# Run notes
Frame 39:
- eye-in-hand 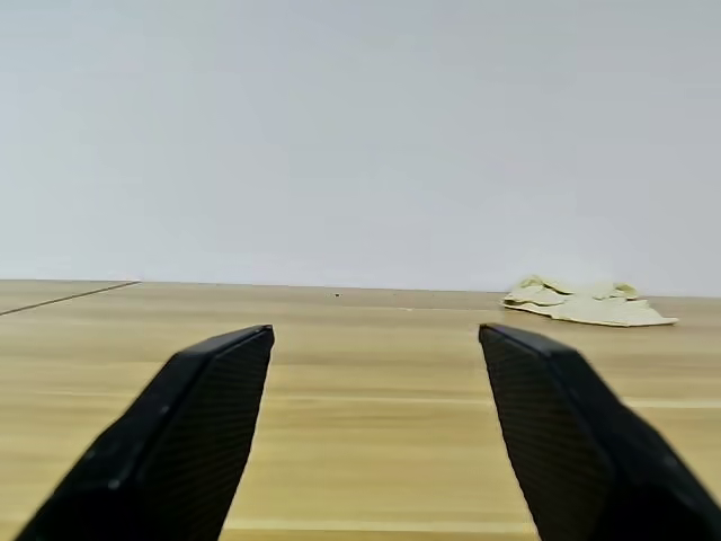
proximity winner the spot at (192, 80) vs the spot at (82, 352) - the spot at (82, 352)
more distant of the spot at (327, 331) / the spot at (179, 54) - the spot at (179, 54)
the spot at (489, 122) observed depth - 51.6 cm
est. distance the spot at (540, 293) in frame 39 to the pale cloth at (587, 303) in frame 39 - 6.7 cm
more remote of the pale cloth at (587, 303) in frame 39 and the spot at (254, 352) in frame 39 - the pale cloth at (587, 303) in frame 39
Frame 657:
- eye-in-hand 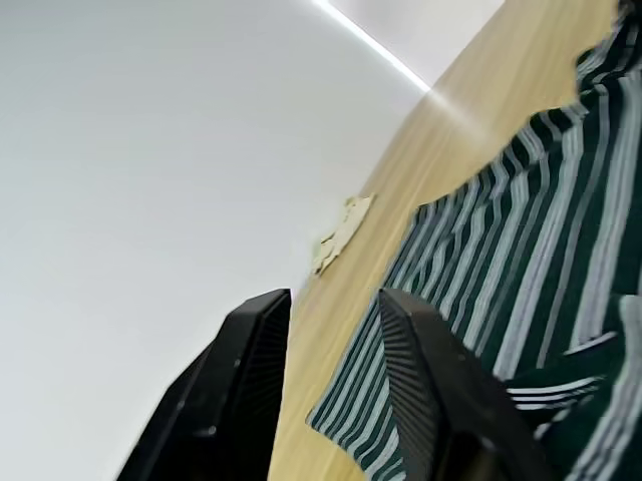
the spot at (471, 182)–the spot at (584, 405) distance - 26.2 cm
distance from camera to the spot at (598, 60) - 23.3 cm
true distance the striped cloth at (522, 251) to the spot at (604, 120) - 10.0 cm
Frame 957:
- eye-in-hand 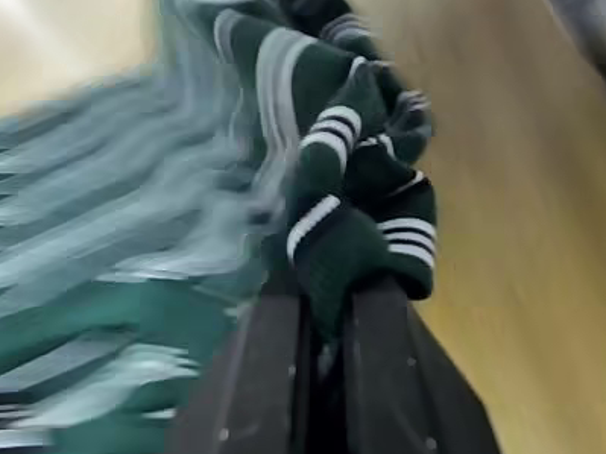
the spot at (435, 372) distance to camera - 6.4 cm
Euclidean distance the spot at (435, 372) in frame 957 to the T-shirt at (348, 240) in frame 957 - 2.4 cm
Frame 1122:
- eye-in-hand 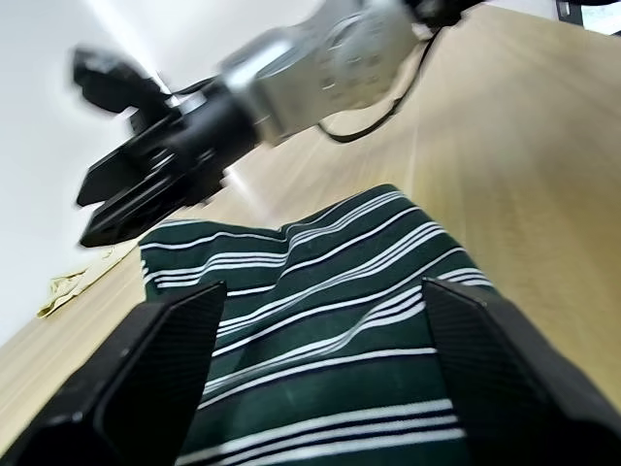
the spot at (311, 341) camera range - 11.7 cm
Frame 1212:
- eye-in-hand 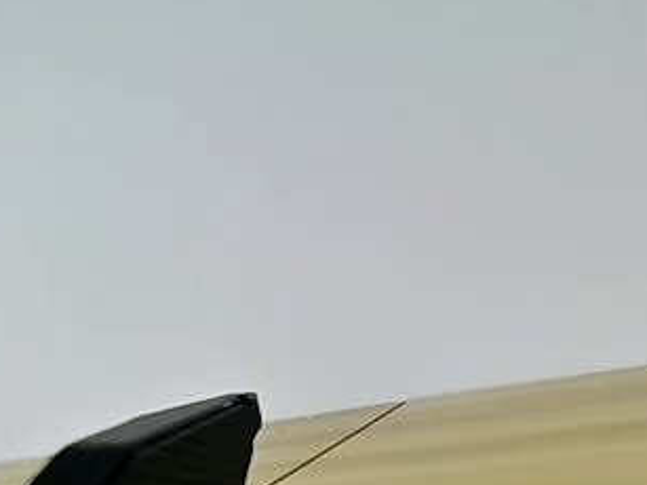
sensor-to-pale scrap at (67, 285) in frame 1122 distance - 57.0 cm
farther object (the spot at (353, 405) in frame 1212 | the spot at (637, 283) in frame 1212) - the spot at (353, 405) in frame 1212
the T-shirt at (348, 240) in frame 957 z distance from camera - 7.6 cm
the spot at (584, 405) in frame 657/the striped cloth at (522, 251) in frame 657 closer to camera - the spot at (584, 405) in frame 657
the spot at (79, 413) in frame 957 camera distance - 17.2 cm
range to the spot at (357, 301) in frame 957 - 7.0 cm
